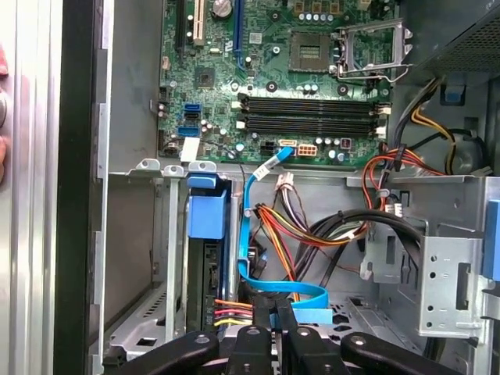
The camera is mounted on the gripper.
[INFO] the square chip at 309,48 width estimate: 4.2 cm
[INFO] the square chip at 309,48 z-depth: 32.7 cm
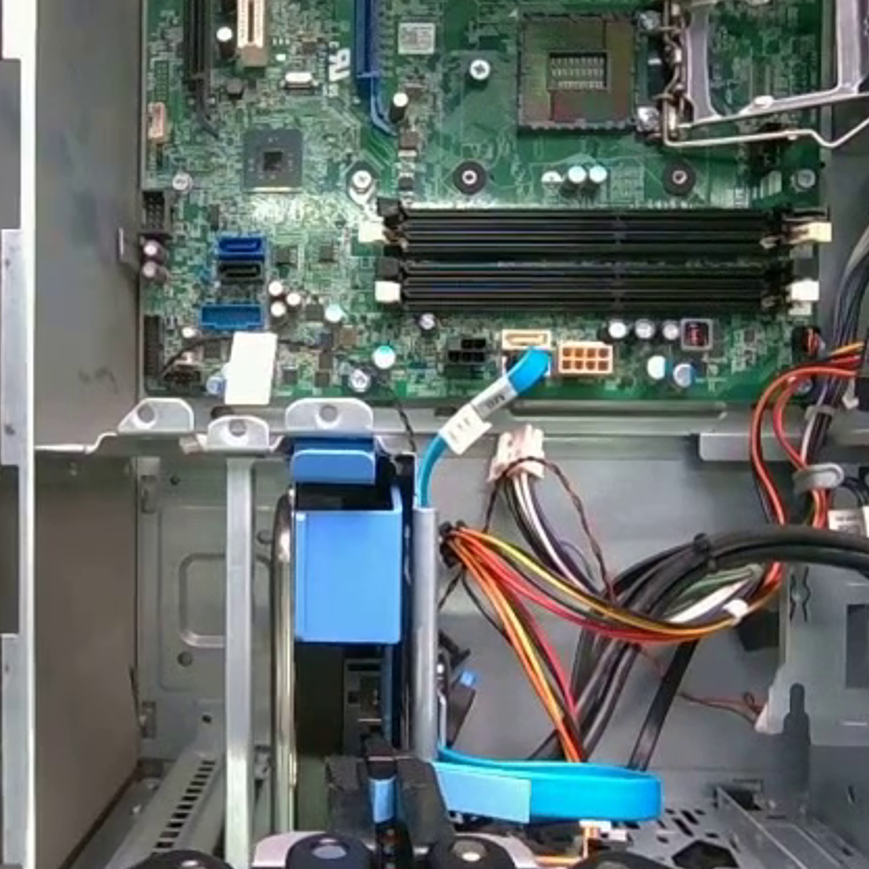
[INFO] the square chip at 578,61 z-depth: 29.8 cm
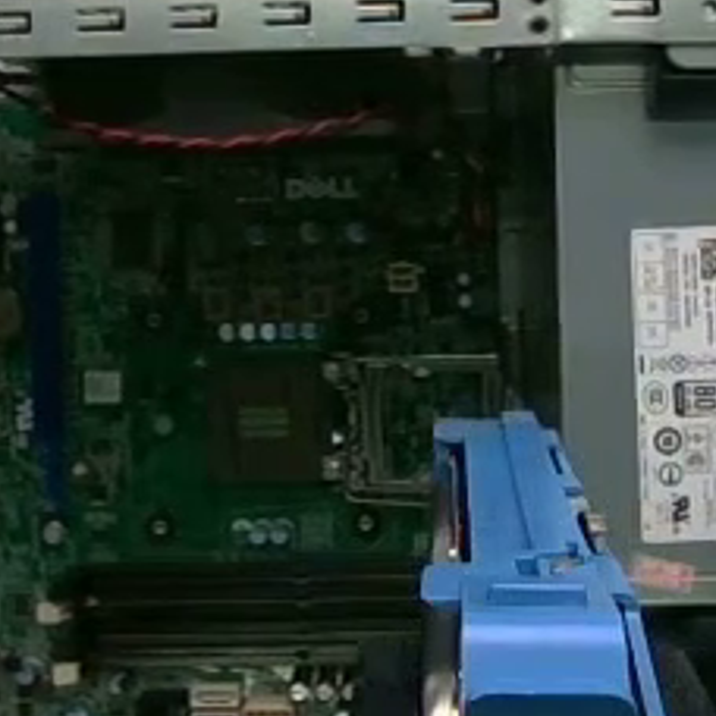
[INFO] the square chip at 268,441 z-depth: 44.8 cm
